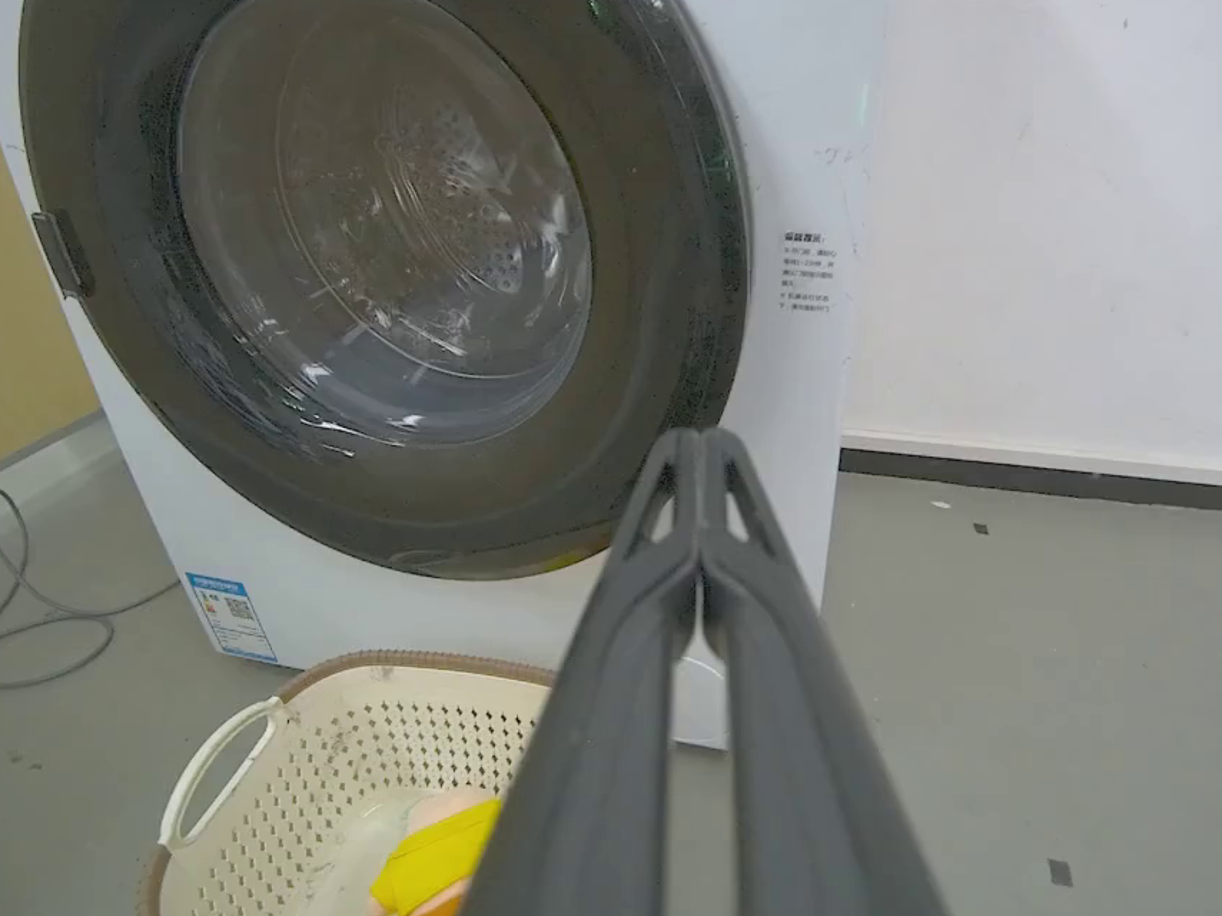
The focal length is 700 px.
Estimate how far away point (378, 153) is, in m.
0.479
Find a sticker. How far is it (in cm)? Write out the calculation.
Pixel: (807, 256)
Endpoints: (805, 311), (809, 232)
Apparent span = √((809 - 805)² + (311 - 232)²) = 79 px
Actual span ≈ 4.5 cm
Depth = focal length · actual span / apparent span = 700 · 4.5 / 79 = 39.9 cm
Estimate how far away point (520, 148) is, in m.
0.445
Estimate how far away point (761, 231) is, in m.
0.395
